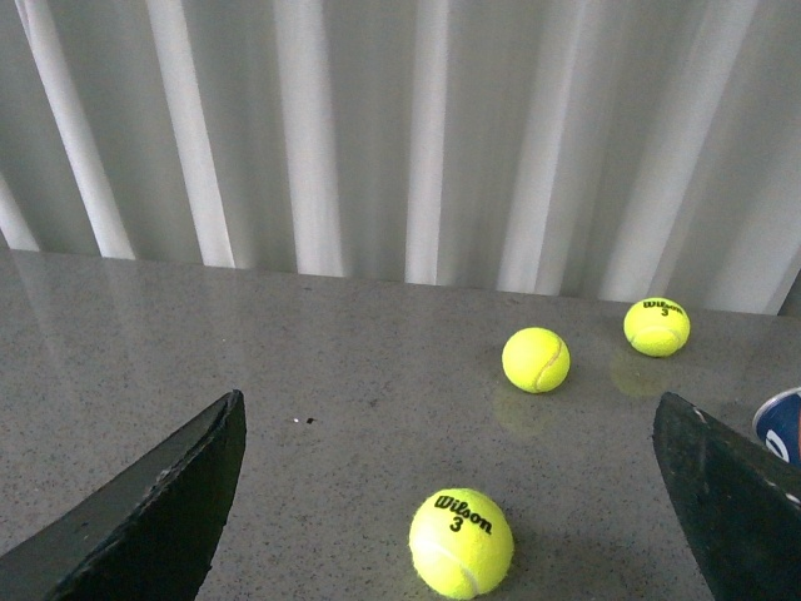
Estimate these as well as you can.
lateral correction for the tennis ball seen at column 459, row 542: right
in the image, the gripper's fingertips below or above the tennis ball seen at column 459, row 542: above
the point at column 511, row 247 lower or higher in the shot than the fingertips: higher
